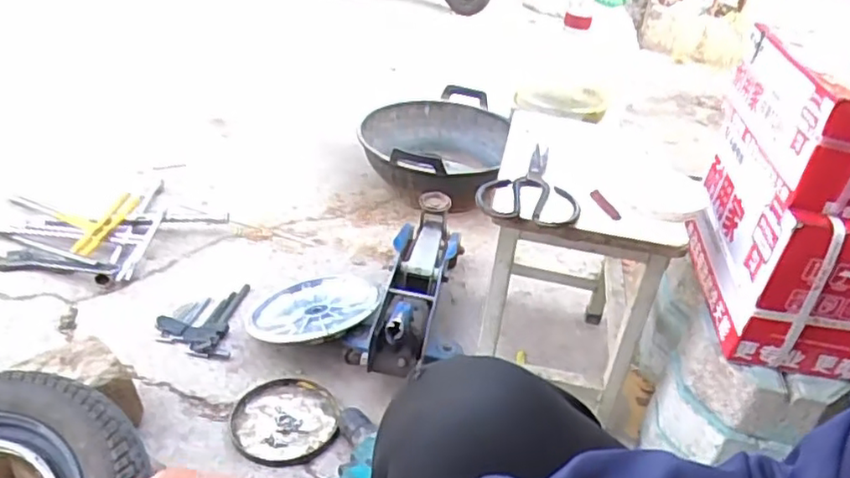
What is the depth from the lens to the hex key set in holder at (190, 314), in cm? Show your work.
Opposite edges: (156, 322), (250, 290)
True size across the view ≈ 16.1 cm
Apparent size = √((250 − 156)² + (322 − 290)²) = 99 px
Focal length ≈ 660 px
Depth = focal length × true size ÷ apparent size = 660 × 16.1 ÷ 99 = 107.3 cm
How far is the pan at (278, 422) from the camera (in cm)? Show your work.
Opposite edges: (229, 422), (340, 422)
True size across the view ≈ 15.7 cm
Apparent size = 340 − 229 = 111 px
Depth = focal length × true size ÷ apparent size = 660 × 15.7 ÷ 111 = 93.4 cm
